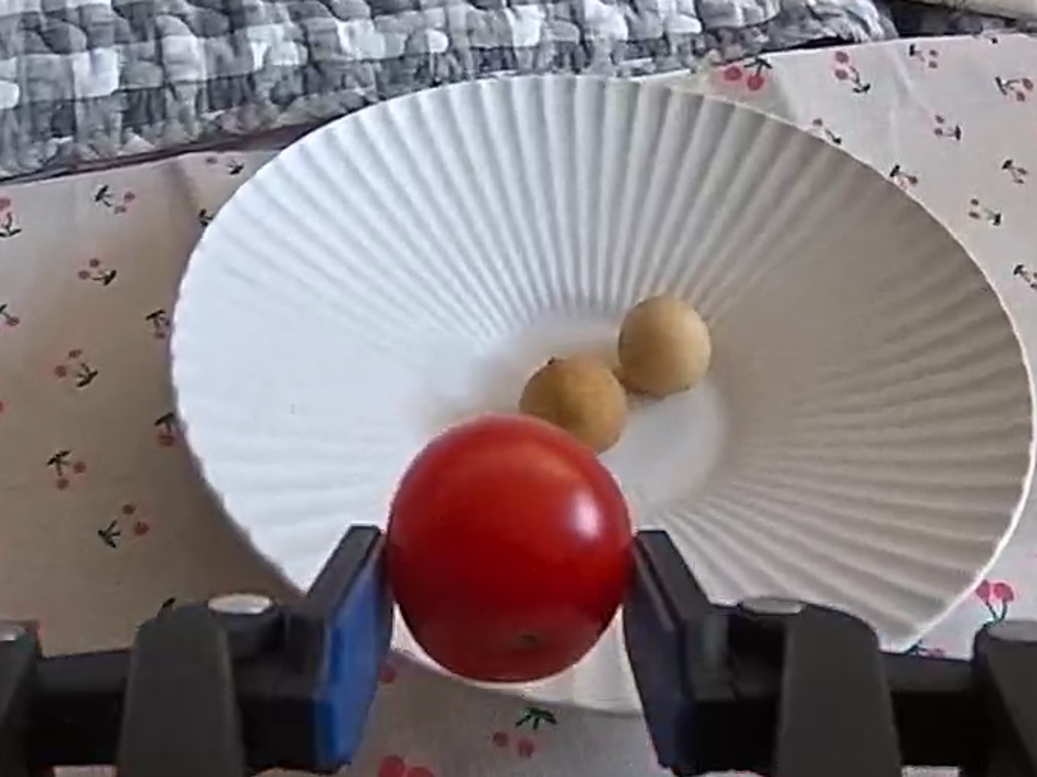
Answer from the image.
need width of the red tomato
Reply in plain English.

Around 0.032 m across.

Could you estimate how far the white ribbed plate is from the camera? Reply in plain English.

Its depth is about 0.309 m.

